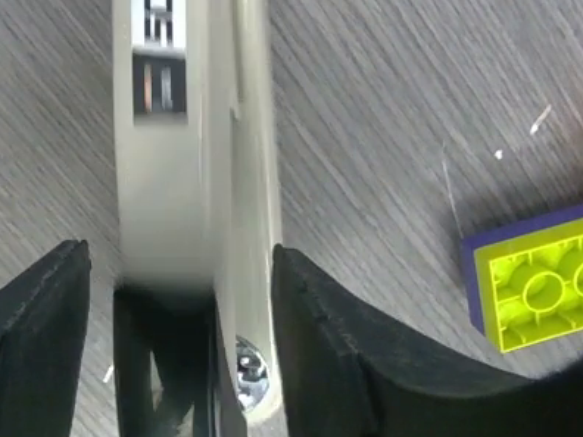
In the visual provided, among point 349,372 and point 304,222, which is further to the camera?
point 304,222

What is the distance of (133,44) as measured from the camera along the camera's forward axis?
0.123 m

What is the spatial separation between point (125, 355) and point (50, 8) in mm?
105

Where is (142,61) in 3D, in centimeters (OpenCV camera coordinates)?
(-3.0, -3.2, 12.3)

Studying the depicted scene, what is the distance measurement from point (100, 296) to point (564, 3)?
177 mm

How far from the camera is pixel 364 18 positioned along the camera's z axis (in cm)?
20.0

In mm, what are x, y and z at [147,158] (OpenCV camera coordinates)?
(-29, -12, 127)

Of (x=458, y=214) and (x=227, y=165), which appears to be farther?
(x=458, y=214)

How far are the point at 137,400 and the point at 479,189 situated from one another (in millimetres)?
140

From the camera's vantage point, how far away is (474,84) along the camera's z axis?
8.50 inches

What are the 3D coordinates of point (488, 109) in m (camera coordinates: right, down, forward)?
(0.063, -0.036, 0.219)

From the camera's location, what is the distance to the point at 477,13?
0.210 meters

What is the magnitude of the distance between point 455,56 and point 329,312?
13.5 cm

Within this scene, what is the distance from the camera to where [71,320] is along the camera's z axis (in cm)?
12.6

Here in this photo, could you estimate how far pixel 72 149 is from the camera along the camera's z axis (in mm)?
187

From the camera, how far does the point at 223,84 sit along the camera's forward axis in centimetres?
13.8

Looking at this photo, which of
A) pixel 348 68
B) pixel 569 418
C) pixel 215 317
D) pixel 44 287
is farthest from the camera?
pixel 348 68

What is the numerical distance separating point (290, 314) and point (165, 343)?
30 mm

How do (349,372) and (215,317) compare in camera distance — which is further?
(215,317)

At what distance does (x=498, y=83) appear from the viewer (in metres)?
0.218

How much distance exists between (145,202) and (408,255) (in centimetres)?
12.0

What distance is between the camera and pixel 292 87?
20.0 cm

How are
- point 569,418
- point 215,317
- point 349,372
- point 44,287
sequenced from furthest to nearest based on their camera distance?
point 215,317 → point 44,287 → point 349,372 → point 569,418
